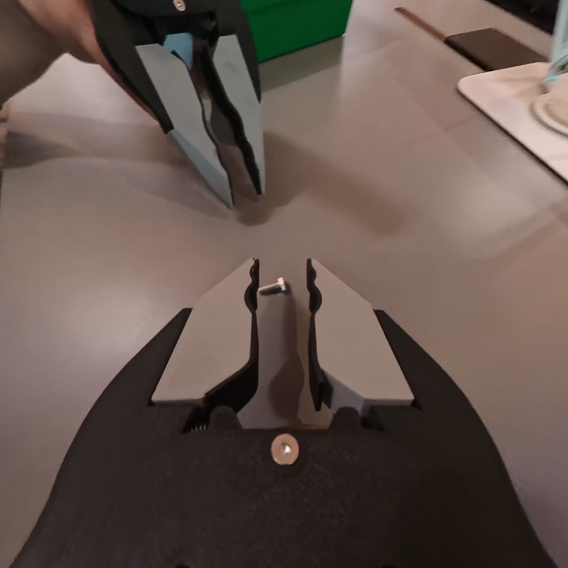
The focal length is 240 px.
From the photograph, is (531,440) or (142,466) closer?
(142,466)

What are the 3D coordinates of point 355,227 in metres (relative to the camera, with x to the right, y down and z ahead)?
(0.063, -0.050, 0.211)

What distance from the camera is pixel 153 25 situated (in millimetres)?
139

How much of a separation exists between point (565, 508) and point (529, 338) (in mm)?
95

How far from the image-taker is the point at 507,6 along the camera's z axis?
1437 mm

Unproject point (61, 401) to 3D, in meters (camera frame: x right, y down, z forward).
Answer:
(-0.139, 0.073, 0.150)

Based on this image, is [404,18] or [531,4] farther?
[531,4]

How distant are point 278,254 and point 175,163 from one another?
15.0cm

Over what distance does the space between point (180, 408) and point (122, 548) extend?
0.083ft

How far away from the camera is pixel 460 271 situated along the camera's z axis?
0.635 feet

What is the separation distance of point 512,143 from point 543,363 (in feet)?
0.792

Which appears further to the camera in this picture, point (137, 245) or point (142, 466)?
point (137, 245)

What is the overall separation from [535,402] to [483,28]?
562 mm

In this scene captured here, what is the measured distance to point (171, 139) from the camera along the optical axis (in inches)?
6.30

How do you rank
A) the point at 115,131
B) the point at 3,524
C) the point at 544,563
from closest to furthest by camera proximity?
the point at 544,563 → the point at 3,524 → the point at 115,131

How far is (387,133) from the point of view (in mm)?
268

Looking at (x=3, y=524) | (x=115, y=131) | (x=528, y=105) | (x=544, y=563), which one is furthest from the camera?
(x=528, y=105)

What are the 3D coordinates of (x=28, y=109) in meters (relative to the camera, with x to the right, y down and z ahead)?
(-0.294, -0.201, 0.276)

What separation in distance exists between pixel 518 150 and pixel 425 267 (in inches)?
7.87

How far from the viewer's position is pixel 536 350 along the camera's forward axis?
0.548ft

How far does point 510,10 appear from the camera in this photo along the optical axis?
1432 mm

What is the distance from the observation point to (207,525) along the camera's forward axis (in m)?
0.040

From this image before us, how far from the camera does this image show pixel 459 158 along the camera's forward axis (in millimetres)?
251
